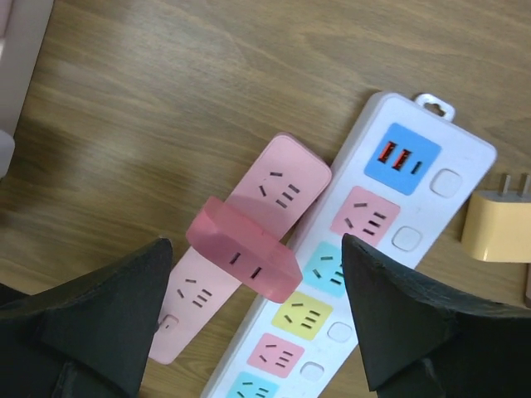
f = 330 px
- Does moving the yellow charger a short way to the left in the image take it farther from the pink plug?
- no
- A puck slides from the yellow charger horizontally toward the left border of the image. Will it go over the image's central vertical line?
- yes
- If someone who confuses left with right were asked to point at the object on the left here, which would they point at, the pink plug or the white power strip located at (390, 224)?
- the white power strip
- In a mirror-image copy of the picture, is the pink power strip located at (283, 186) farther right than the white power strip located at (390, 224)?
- yes
